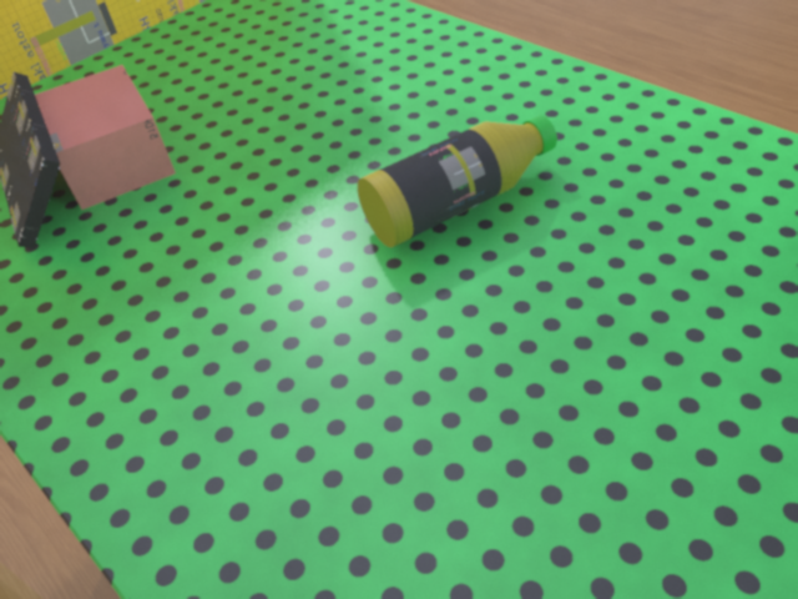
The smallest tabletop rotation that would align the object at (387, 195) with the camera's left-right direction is 31 degrees.
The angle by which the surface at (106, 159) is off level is 90 degrees.
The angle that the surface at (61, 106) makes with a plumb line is 90 degrees.
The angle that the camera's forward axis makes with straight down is 44 degrees.
